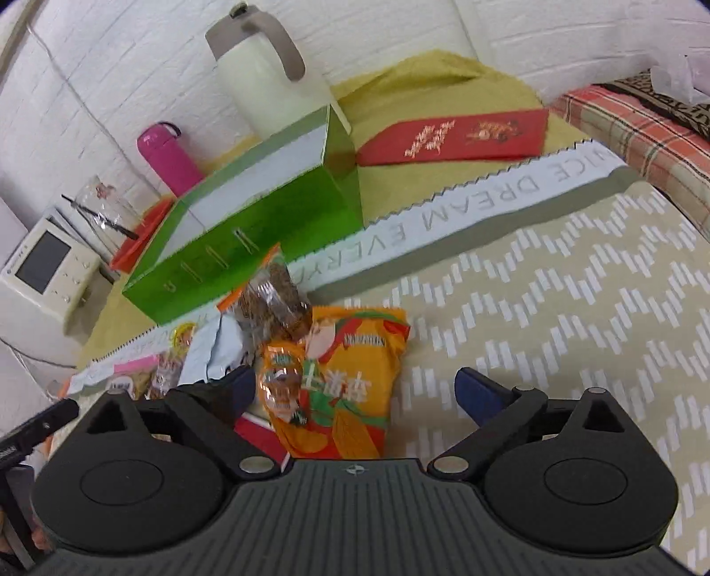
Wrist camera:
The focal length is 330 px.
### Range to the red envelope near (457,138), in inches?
~12 inches.

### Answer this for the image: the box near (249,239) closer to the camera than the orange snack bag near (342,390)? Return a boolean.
False

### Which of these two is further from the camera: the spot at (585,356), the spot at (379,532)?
The spot at (585,356).

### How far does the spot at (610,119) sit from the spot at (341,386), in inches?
~20 inches.

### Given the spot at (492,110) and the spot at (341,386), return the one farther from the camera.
The spot at (492,110).

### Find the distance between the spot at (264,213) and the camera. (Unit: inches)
~10 inches.

